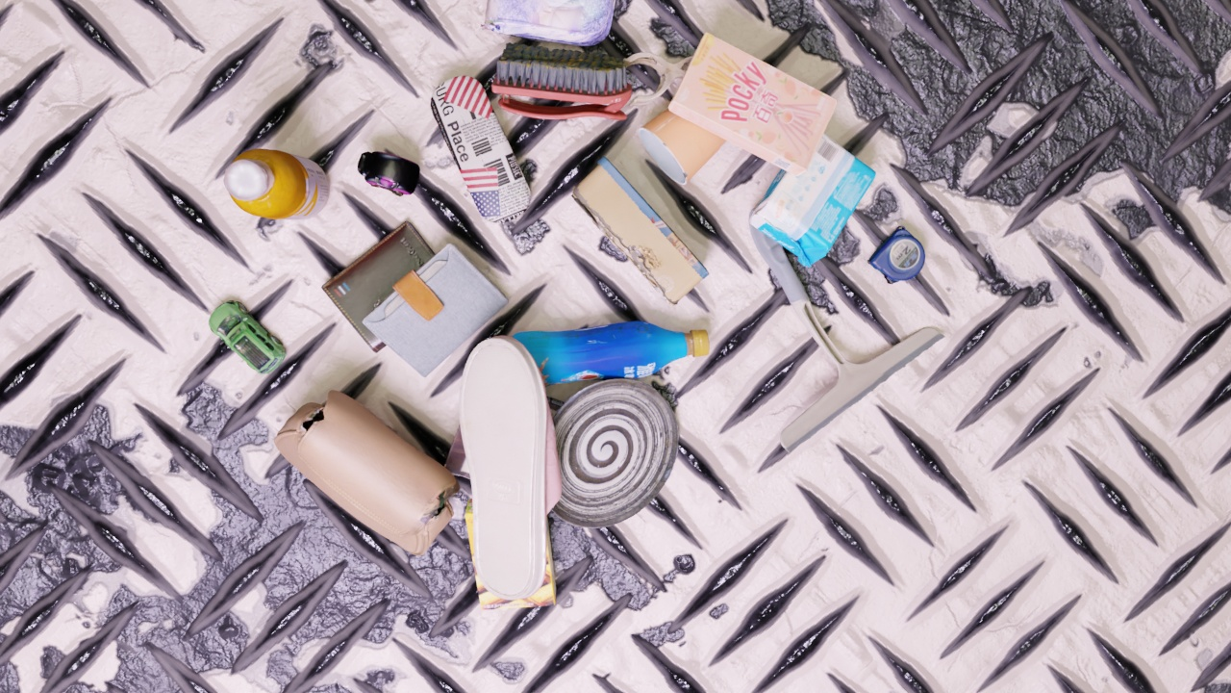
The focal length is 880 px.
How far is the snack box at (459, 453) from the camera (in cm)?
99.3
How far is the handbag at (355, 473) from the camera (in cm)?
94.5
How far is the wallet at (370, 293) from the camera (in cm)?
98.2
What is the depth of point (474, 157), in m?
0.93
